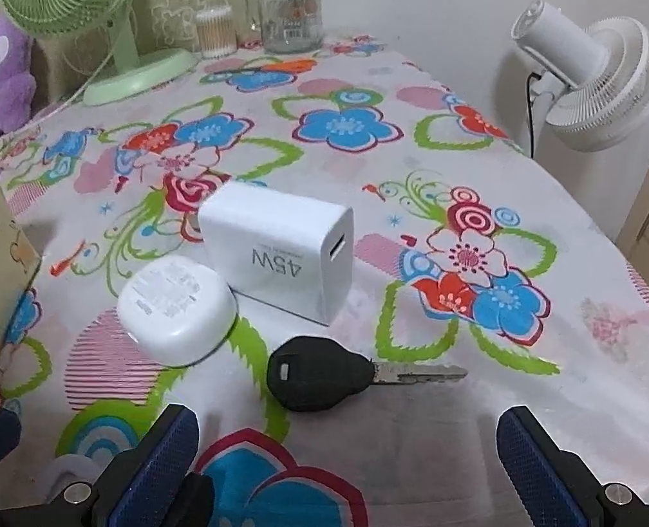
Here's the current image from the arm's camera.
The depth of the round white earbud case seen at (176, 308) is 146 millimeters.
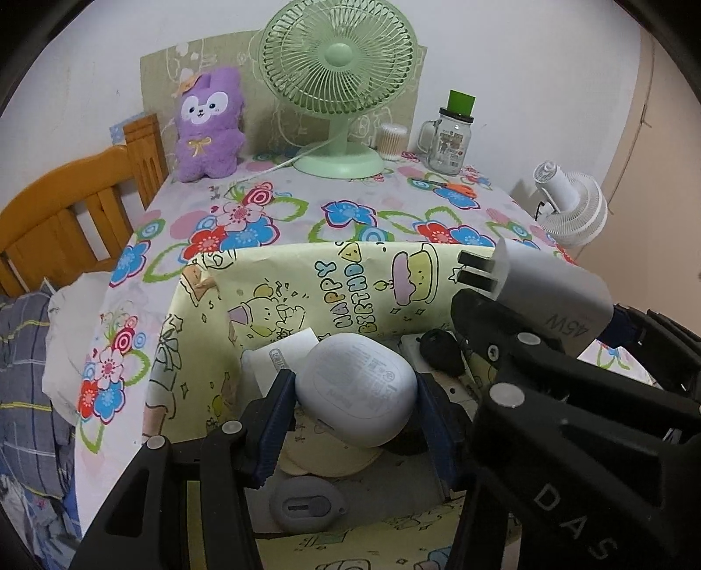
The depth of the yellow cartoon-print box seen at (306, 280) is 147 millimeters.
